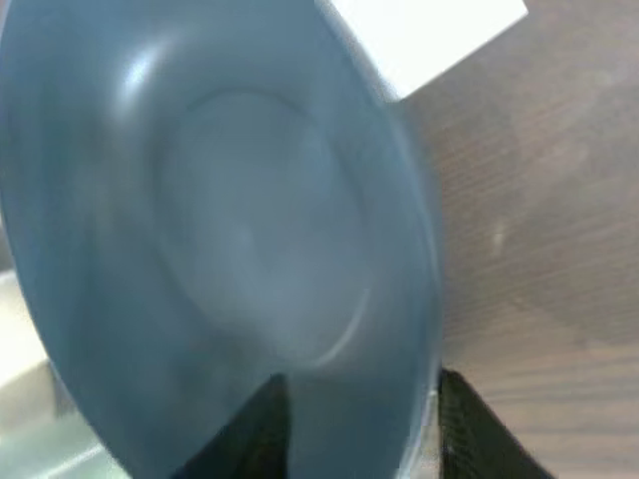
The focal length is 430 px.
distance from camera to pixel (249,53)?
162 mm.
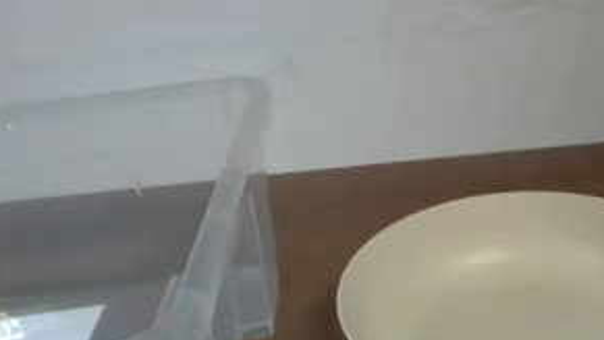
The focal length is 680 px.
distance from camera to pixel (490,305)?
395 mm.
